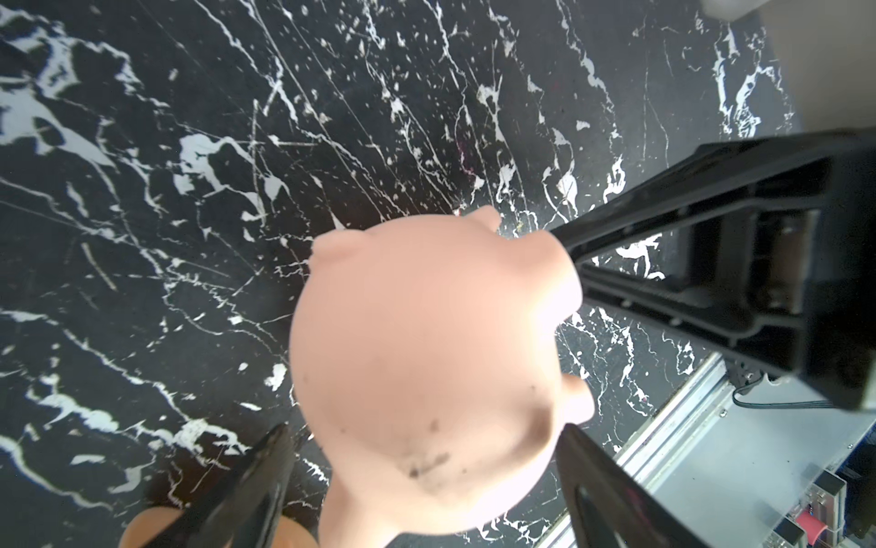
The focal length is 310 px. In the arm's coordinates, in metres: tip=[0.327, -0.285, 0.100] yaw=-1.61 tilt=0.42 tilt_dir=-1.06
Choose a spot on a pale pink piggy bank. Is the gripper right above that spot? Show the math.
Pale pink piggy bank: at (439, 400)
Spot straight below the gripper: (373, 325)
Gap right in the image ≈ -0.001 m
Gap up in the image ≈ 0.021 m, after correcting for the viewing angle (in raw pixels, the point is below the landing spot)
Image right, in the arm's axes = (cos(yaw), sin(yaw)) = (cos(-1.61), sin(-1.61)) = (-0.039, -0.999)
Image up, in the arm's axes = (-sin(yaw), cos(yaw)) = (0.999, -0.039)
Move = gap right × image right + gap up × image up = -0.001 × (-0.039, -0.999) + 0.021 × (0.999, -0.039) = (0.021, 0.000) m
Target = tip + move = (0.327, -0.285) + (0.021, 0.000) = (0.348, -0.285) m
Distance to move = √(0.021² + 0.000²) = 0.021 m
Lined up (within 0.02 m)? 0.021 ≥ 0.02, so no
